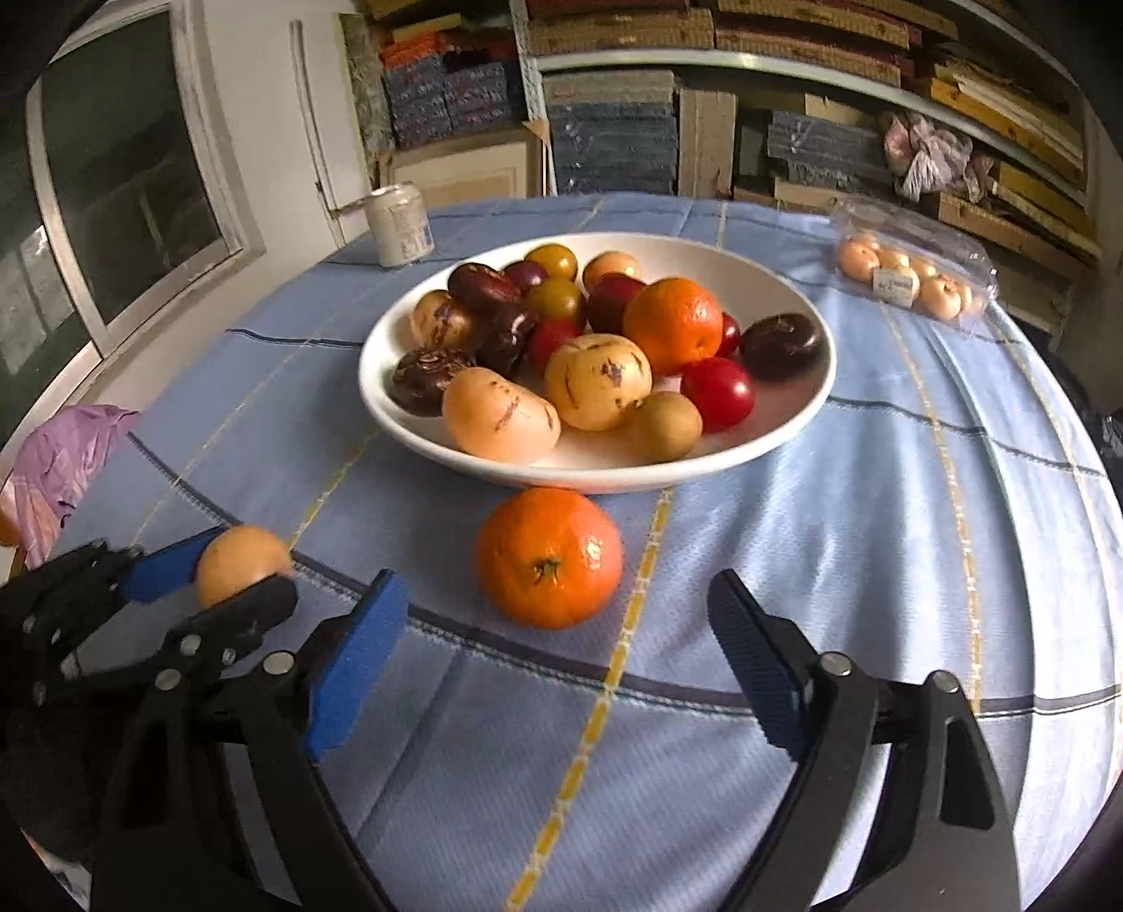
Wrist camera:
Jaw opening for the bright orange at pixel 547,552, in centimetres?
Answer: 4.4
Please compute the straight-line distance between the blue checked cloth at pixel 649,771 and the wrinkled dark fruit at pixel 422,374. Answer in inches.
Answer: 7.3
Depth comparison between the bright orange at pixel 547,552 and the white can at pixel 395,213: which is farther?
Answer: white can
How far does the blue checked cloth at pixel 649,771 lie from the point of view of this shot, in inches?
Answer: 4.1
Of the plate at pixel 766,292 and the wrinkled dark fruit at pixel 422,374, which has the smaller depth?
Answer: wrinkled dark fruit
